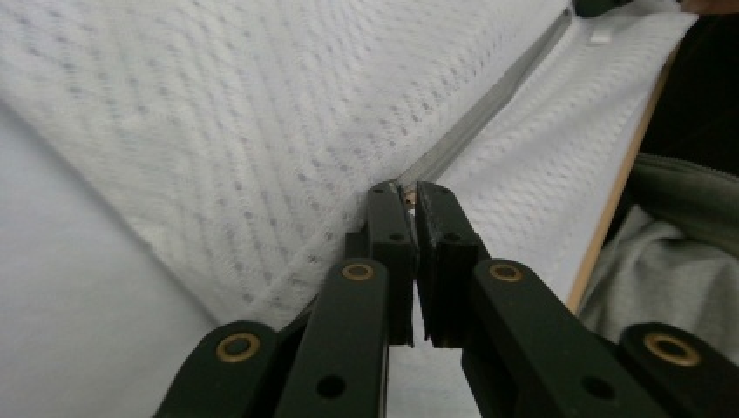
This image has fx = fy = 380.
The spot at <502, 103> lies at roughly 182 mm from the camera.
The spot at <433, 281> lies at roughly 81 mm from the camera.
The spot at <237, 82> lies at roughly 117 mm from the camera.
The spot at <131, 295> lies at roughly 95 mm from the camera.
The spot at <586, 121> lies at roughly 208 mm from the camera.
The spot at <136, 133> lies at roughly 99 mm from the camera.
The spot at <131, 295> and the spot at <490, 129> are 152 mm apart.
